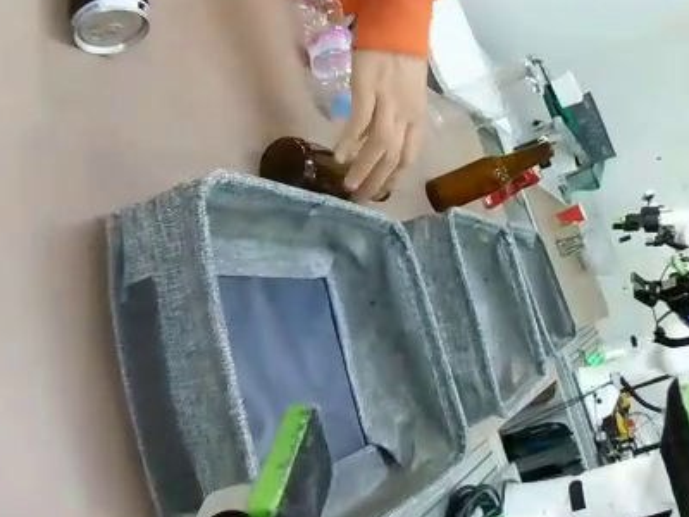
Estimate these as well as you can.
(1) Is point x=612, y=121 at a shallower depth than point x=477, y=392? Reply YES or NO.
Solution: NO
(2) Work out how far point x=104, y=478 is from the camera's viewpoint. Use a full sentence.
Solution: The distance between the camera and point x=104, y=478 comes out to 304 millimetres.
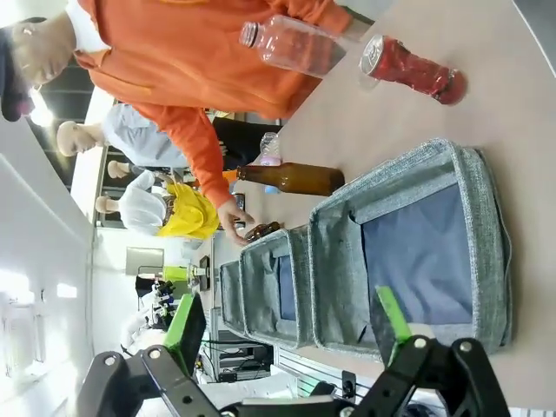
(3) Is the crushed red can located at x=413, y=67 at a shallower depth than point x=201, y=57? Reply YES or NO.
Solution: YES
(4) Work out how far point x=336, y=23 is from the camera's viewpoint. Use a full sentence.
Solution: The distance between the camera and point x=336, y=23 comes out to 592 millimetres.
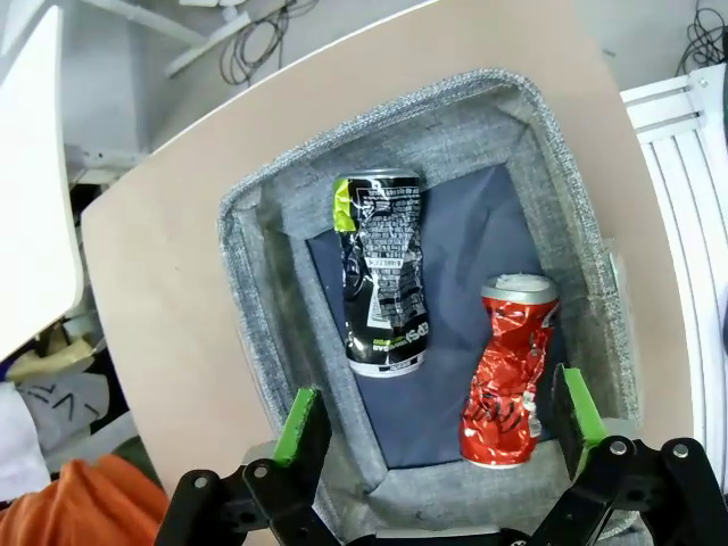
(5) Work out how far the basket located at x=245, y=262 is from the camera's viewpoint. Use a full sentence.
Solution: The distance between the camera and the basket located at x=245, y=262 comes out to 275 millimetres.
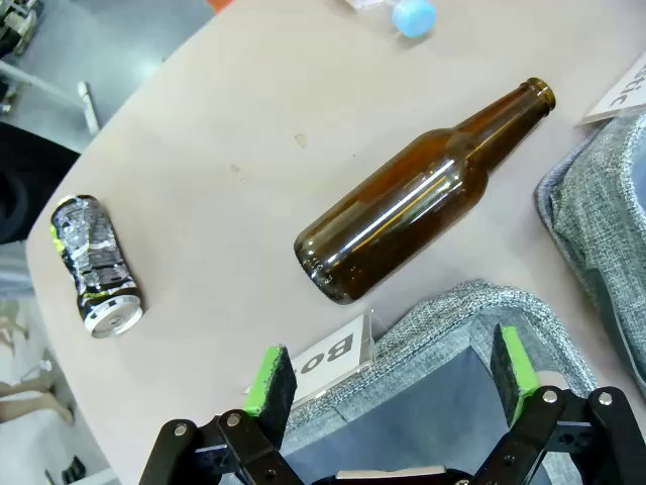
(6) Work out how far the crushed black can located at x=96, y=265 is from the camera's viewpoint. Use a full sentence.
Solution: The distance between the camera and the crushed black can located at x=96, y=265 comes out to 274 millimetres.
